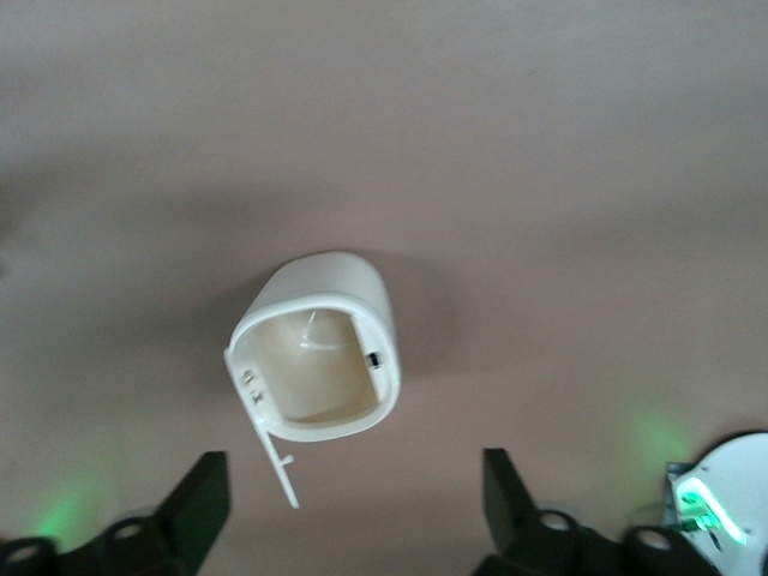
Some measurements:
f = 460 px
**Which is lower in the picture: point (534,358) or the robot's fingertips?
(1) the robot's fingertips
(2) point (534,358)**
1

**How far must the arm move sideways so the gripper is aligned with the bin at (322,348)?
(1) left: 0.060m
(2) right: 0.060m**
1

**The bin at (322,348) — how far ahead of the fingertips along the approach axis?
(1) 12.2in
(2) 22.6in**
1

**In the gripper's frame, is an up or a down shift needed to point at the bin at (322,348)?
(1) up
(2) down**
2

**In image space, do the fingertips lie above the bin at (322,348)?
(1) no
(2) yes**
1

